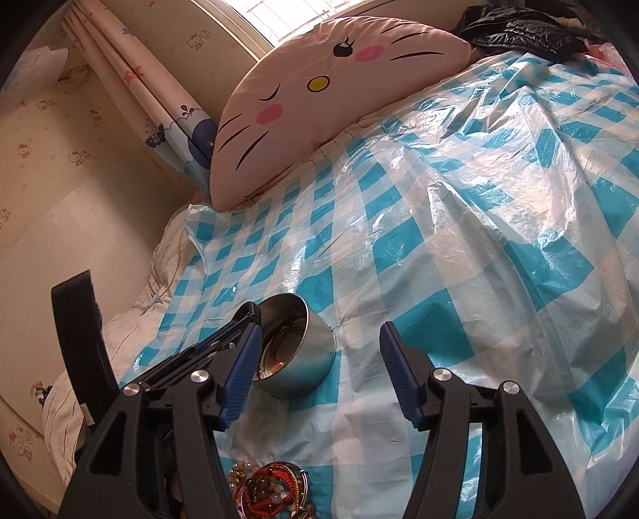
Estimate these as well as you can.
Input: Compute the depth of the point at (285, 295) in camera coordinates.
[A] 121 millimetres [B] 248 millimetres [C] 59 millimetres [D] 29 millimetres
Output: B
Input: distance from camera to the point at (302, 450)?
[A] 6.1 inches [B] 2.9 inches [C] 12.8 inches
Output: A
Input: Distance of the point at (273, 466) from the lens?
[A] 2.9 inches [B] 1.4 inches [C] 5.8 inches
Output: C
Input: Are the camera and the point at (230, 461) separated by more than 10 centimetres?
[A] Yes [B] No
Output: A
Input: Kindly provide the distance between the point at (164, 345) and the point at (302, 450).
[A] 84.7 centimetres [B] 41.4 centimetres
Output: B
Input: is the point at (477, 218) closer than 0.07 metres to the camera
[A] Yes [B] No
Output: B
